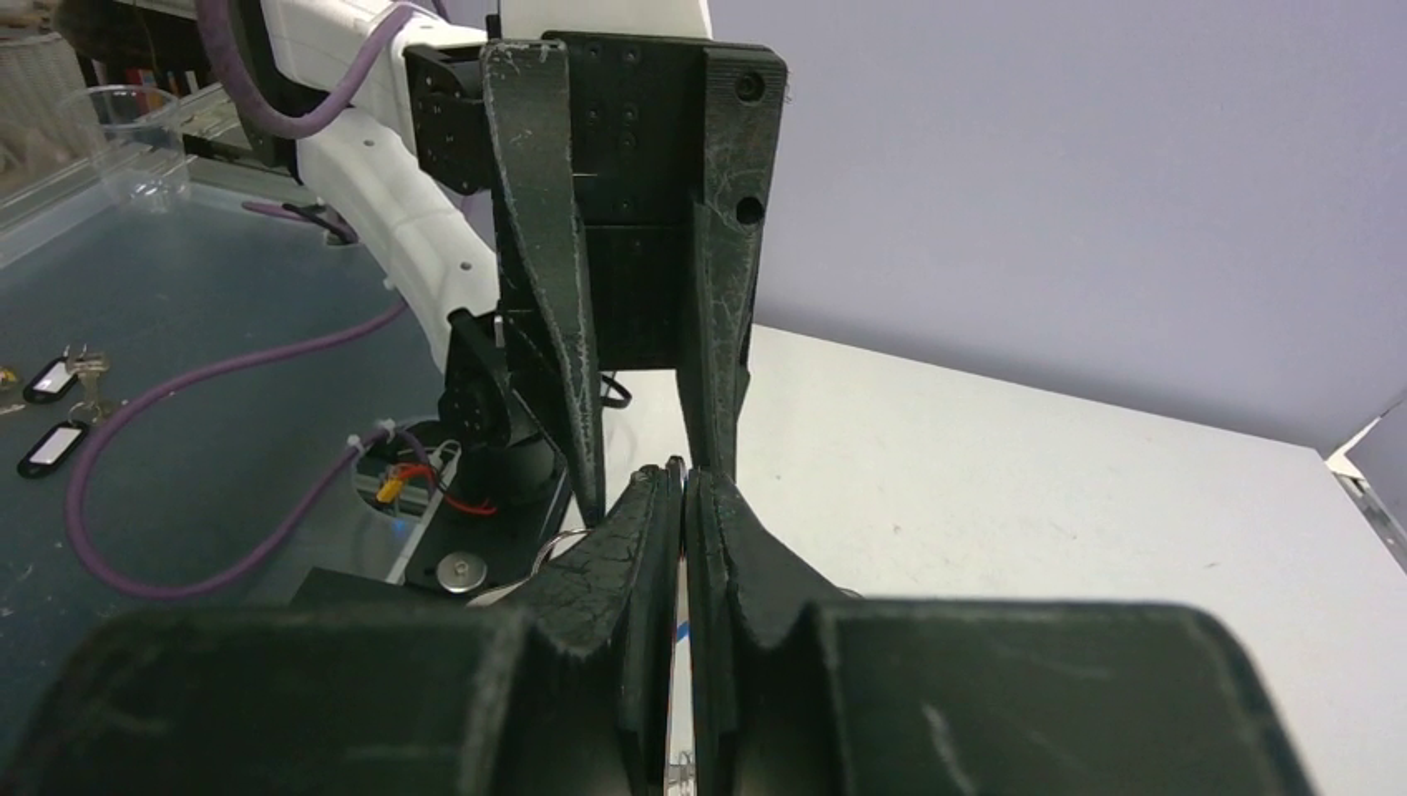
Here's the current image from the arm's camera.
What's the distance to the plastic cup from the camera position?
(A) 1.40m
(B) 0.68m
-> B
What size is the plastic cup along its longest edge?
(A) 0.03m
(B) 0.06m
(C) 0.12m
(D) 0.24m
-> C
